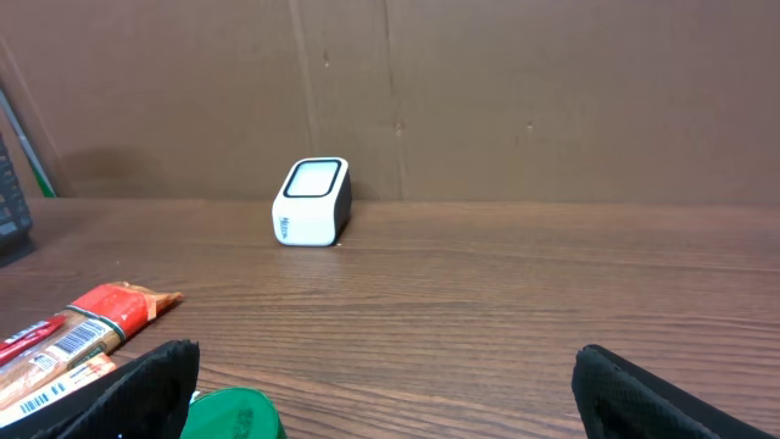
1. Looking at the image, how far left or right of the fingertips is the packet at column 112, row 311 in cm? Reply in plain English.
The lateral move that lines the hand up with the packet at column 112, row 311 is 27.8 cm left.
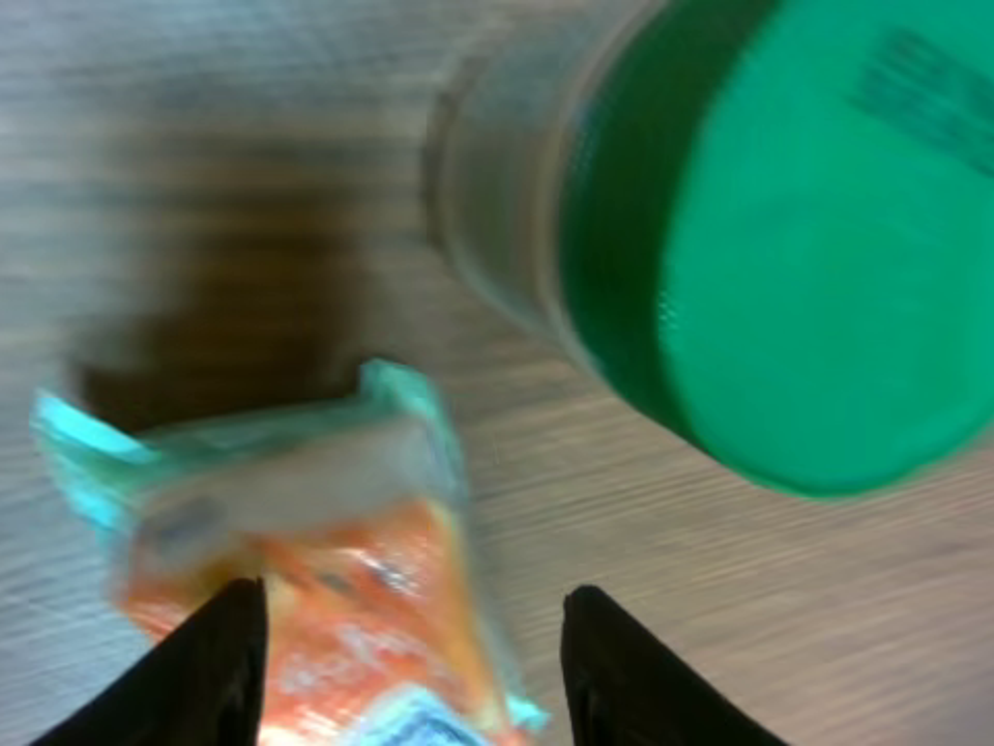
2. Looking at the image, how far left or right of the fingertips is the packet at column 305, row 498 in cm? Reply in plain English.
The lateral move that lines the hand up with the packet at column 305, row 498 is 1.8 cm left.
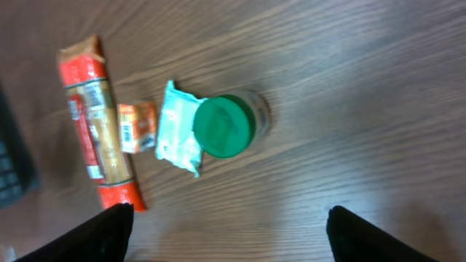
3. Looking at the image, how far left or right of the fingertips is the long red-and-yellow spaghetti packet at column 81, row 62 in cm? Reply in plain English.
The lateral move that lines the hand up with the long red-and-yellow spaghetti packet at column 81, row 62 is 24.3 cm left.
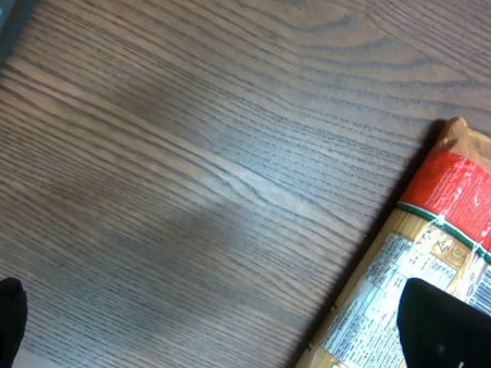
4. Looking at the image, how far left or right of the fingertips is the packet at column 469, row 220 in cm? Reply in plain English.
The lateral move that lines the hand up with the packet at column 469, row 220 is 15.4 cm right.
